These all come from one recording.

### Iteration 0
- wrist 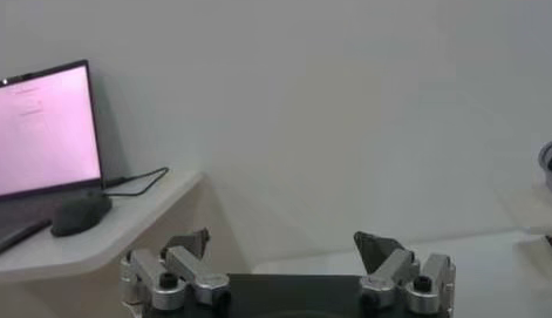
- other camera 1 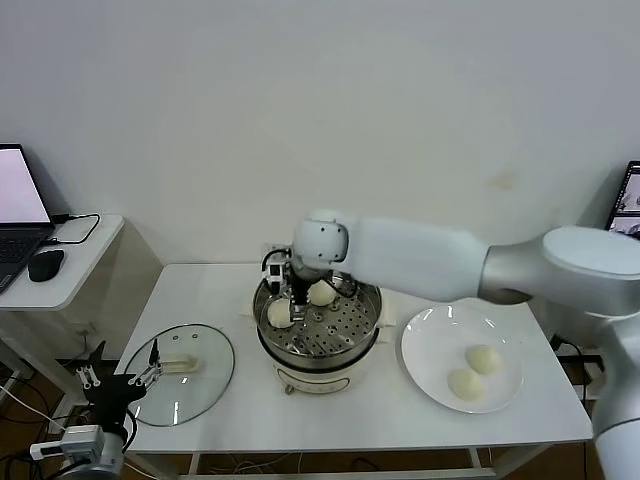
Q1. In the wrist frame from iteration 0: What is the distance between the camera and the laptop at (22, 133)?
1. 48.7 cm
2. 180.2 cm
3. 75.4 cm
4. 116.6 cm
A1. 3


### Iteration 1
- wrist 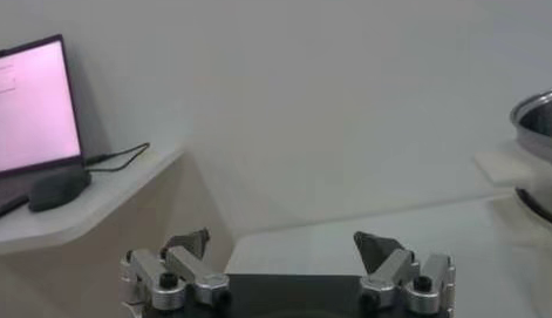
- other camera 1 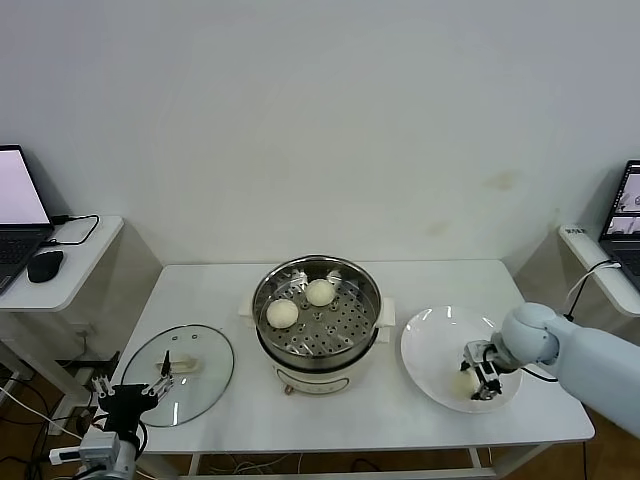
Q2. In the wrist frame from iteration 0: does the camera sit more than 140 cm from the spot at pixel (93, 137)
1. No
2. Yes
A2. 1

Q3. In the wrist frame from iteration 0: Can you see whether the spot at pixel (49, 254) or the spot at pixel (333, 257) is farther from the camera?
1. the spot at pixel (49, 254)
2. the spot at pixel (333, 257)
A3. 2

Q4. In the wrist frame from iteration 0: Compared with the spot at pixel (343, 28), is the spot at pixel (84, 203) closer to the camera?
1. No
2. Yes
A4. 2

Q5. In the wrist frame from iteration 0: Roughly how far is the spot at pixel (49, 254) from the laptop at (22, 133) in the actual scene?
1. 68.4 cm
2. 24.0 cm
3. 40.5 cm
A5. 3

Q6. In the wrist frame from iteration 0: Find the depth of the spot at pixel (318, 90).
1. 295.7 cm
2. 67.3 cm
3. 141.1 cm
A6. 2

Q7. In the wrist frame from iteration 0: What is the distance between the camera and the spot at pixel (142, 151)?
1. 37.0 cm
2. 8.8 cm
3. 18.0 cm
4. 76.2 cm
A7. 4

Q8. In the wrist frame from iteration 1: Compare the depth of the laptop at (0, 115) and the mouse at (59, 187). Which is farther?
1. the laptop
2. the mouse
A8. 1

